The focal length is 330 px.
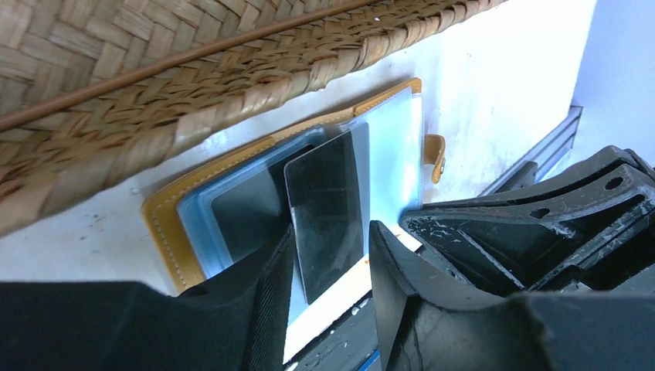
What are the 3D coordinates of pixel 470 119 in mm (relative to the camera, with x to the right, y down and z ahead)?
(111, -54, 270)

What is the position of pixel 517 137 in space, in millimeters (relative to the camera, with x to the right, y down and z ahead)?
(203, -53, 364)

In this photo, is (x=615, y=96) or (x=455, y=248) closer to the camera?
(x=455, y=248)

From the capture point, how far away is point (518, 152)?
0.38 m

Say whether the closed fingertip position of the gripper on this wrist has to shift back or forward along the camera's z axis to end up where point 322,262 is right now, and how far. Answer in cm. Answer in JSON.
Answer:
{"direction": "forward", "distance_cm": 2.1}

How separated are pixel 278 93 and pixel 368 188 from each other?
0.410 ft

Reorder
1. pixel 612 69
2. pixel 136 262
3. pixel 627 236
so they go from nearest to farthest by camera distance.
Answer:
pixel 136 262 < pixel 627 236 < pixel 612 69

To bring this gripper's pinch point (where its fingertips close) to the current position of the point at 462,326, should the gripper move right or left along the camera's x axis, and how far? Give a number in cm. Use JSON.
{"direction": "right", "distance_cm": 1.8}

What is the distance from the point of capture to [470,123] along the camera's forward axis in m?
0.27

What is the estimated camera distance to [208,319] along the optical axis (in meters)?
0.05

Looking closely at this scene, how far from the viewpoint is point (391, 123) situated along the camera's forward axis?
0.18m

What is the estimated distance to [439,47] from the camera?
0.21m

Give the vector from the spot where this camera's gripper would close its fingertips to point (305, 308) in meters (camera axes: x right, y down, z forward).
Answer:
(-0.014, 0.044, 0.025)

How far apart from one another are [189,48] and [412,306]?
0.10 m

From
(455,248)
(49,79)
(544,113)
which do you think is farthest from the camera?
(544,113)

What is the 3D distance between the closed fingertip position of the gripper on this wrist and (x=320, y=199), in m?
0.02

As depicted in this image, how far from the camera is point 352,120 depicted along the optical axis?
162 mm

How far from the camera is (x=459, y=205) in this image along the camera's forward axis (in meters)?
0.21

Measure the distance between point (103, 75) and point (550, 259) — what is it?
21.3 cm

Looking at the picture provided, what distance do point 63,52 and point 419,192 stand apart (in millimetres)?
192

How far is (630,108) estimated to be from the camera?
493mm

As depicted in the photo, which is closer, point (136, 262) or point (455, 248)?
point (136, 262)

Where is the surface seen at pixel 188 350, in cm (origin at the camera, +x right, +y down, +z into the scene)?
(-2.0, 2.3, 4.6)

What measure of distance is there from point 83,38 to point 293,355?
183mm

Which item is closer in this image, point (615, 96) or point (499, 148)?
point (499, 148)

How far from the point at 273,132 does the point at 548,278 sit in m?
0.16

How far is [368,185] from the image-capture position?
7.21 inches
